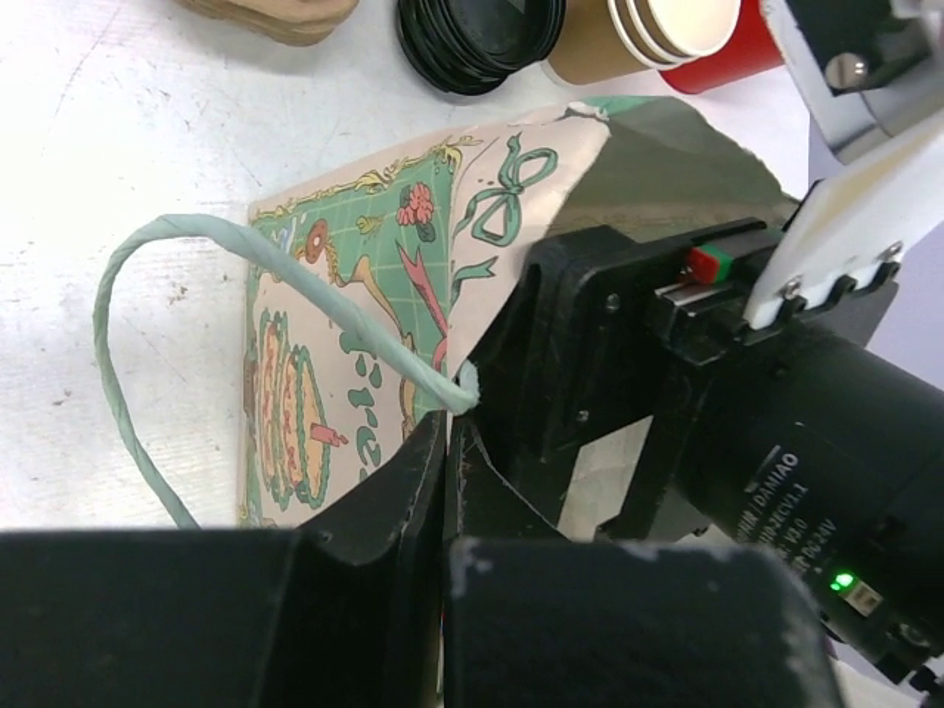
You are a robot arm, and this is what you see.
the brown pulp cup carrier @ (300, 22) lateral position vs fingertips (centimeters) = left: 8
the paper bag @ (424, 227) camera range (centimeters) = 15
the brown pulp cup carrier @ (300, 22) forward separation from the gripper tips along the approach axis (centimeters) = 22
